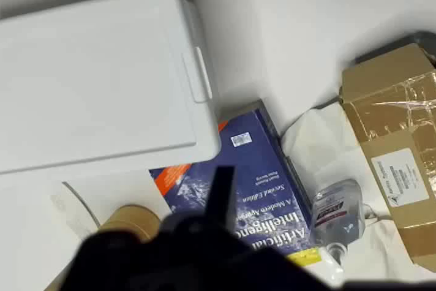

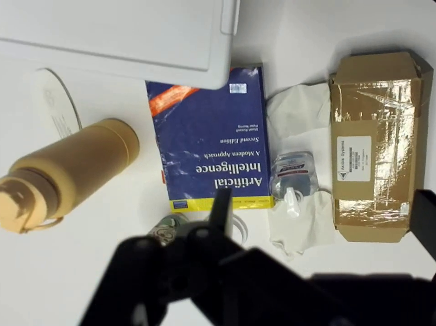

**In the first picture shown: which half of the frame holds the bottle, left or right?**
Right.

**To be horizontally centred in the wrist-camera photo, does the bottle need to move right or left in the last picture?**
Right.

